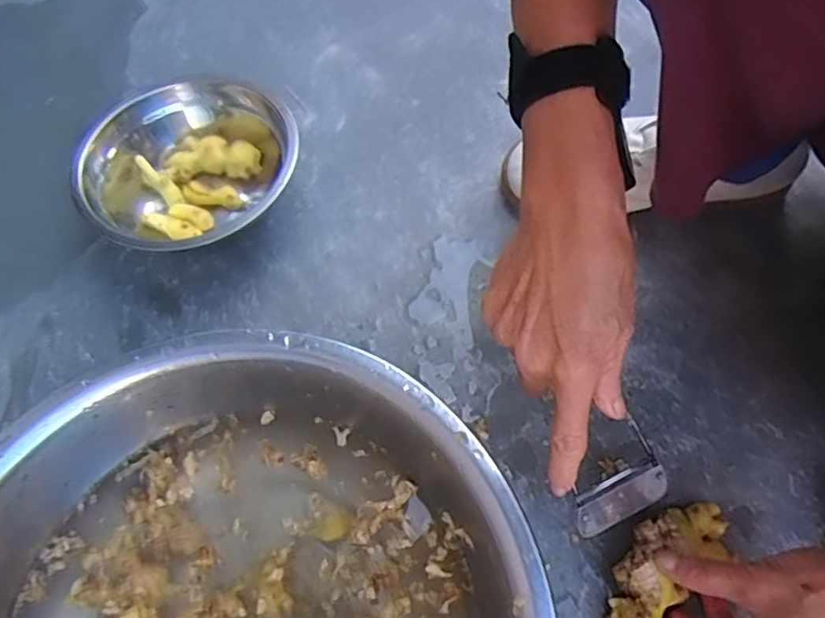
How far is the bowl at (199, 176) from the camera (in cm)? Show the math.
Opposite edges: (72, 163), (297, 162)
Physical span ≈ 18.6 cm
Apparent span = √((297 - 72)² + (163 - 162)²) = 225 px
Focal length ≈ 600 px
Depth = focal length × physical span / apparent span = 600 × 18.6 / 225 = 49.6 cm
